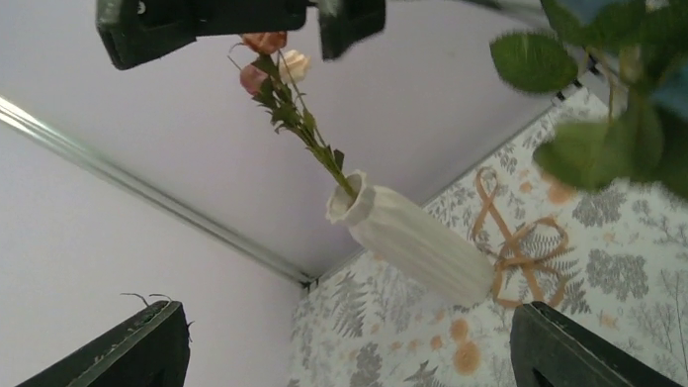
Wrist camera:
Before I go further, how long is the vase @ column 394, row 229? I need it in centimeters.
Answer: 24.8 cm.
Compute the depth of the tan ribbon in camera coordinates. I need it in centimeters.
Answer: 55.1 cm.
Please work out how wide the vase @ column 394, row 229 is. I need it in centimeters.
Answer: 7.5 cm.
